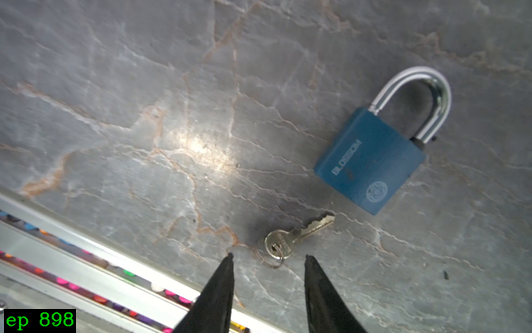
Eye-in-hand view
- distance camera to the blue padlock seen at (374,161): 83 mm
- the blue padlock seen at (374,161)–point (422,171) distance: 37 mm
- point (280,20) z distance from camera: 83 mm
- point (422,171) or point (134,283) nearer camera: point (422,171)
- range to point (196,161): 101 mm
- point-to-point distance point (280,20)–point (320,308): 107 mm
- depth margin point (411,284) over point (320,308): 53 mm
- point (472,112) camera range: 90 mm
